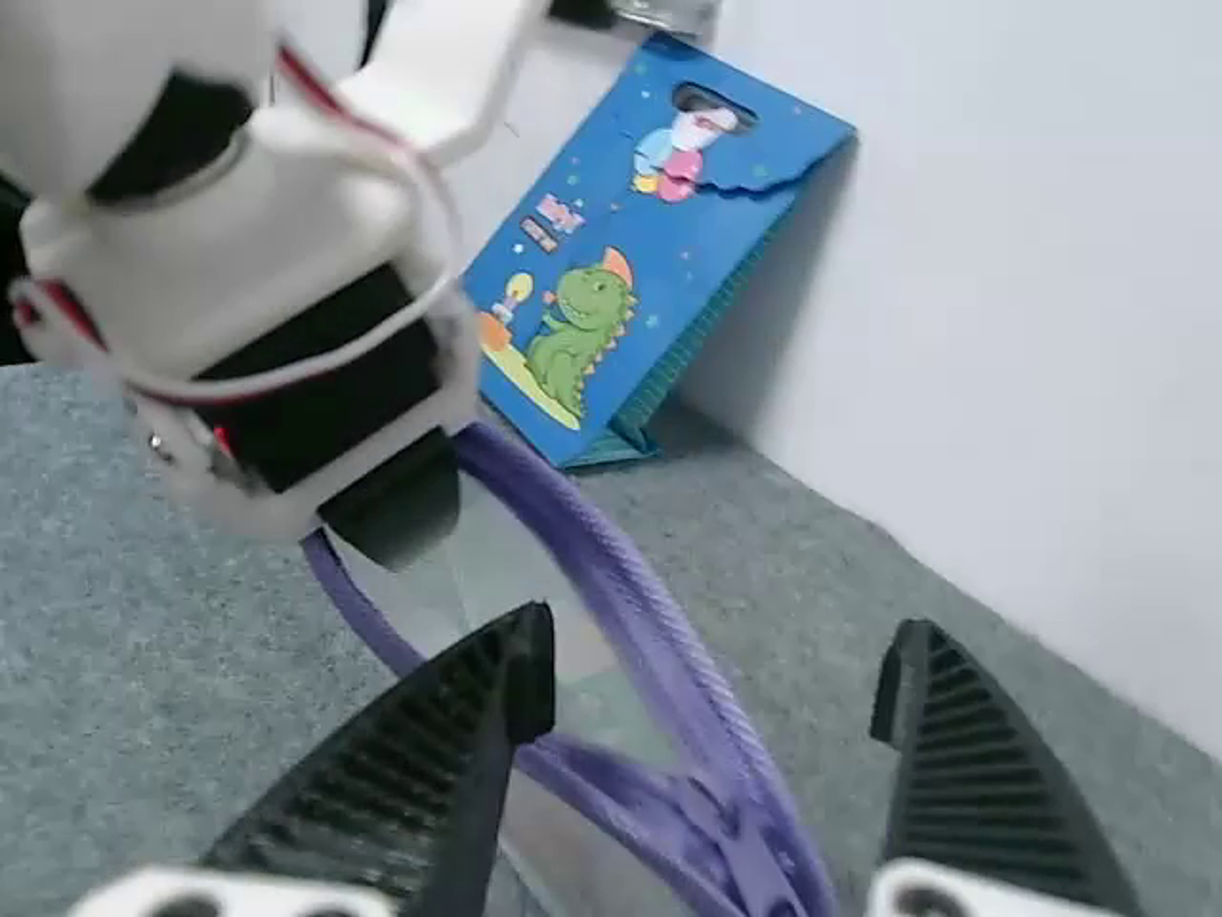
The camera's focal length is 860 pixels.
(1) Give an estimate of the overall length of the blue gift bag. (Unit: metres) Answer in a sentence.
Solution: In the real world, the longest dimension of the blue gift bag is about 0.258 meters.
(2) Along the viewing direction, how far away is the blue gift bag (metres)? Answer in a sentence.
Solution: The distance between the lens and the blue gift bag is 0.540 meters.
